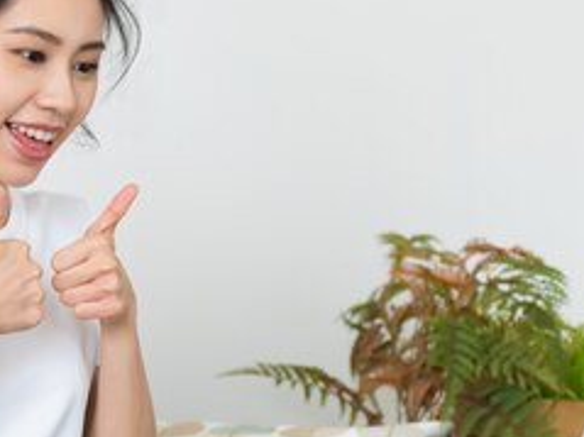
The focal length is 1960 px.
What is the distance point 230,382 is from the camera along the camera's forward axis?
9.72ft

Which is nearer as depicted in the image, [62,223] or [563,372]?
[62,223]

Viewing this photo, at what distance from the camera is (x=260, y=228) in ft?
9.91

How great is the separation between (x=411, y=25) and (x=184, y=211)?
1.94 ft

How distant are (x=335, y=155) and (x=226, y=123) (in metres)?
0.23

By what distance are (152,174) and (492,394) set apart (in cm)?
65

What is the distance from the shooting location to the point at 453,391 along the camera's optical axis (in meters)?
2.50

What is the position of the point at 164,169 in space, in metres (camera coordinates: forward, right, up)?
(2.91, -0.19, 0.07)

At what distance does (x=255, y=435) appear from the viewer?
2.30m

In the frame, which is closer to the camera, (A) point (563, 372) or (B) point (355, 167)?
(A) point (563, 372)

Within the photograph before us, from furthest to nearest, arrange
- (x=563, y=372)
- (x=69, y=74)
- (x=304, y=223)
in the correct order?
(x=304, y=223)
(x=563, y=372)
(x=69, y=74)

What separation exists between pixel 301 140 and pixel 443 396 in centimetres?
67

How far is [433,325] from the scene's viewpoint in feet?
8.43

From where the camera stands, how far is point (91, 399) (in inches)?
75.4

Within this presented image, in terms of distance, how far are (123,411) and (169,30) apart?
1.19 metres

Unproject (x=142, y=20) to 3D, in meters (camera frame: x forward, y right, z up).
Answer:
(2.93, -0.22, 0.30)

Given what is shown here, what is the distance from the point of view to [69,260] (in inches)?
65.0

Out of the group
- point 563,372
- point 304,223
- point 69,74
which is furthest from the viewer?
point 304,223

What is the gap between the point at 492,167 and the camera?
11.0 ft

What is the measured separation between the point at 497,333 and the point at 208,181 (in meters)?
0.59

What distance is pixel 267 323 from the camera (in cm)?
302

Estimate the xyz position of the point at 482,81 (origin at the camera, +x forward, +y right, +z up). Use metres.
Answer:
(3.36, 0.33, 0.23)
